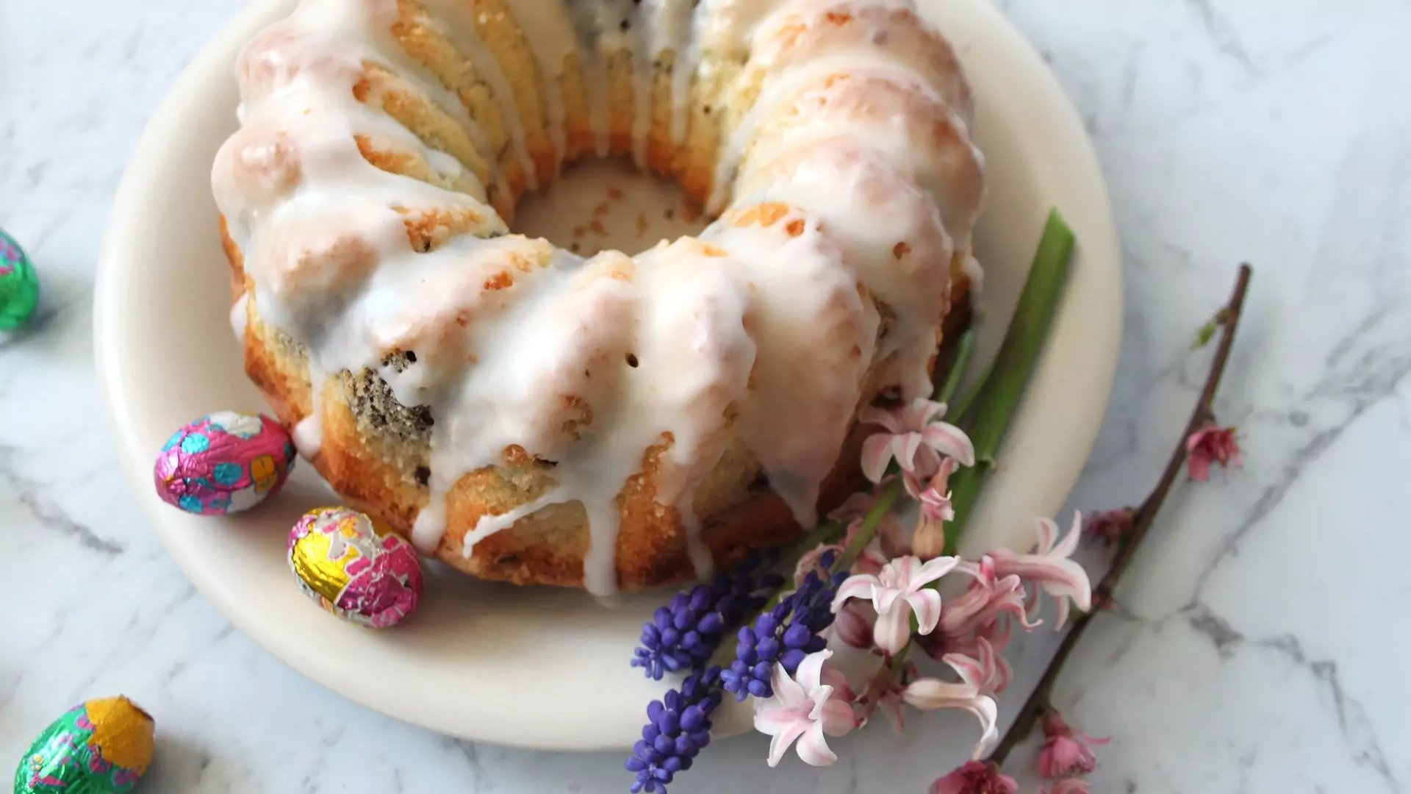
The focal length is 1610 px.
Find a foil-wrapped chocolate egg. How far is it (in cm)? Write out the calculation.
Location: (223, 464)
Opposite edges: (156, 481), (292, 444)
Size in pixels = sqrt((292 - 156)^2 + (481 - 444)^2) = 141 px
Real size: about 3.6 cm
Distance from the camera = focal length * real size / size in pixels = 1610 * 3.6 / 141 = 41.1 cm
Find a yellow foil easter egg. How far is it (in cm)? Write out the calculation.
Location: (354, 567)
Opposite edges: (294, 527), (415, 606)
Size in pixels = sqrt((415 - 294)^2 + (606 - 527)^2) = 145 px
Real size: about 3.5 cm
Distance from the camera = focal length * real size / size in pixels = 1610 * 3.5 / 145 = 38.9 cm
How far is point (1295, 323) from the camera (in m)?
0.486
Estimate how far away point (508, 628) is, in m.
0.412
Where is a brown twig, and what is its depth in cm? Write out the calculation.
Location: (1136, 527)
Opposite edges: (1001, 760), (1251, 269)
Size in pixels = sqrt((1251 - 1001)^2 + (760 - 269)^2) = 551 px
Real size: about 15.1 cm
Distance from the camera = focal length * real size / size in pixels = 1610 * 15.1 / 551 = 44.1 cm
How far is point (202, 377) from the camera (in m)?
0.433
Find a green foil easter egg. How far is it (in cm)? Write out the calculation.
Location: (89, 750)
Opposite edges: (15, 780), (154, 725)
Size in pixels = sqrt((154 - 15)^2 + (780 - 725)^2) = 149 px
Real size: about 3.8 cm
Distance from the camera = focal length * real size / size in pixels = 1610 * 3.8 / 149 = 41.1 cm
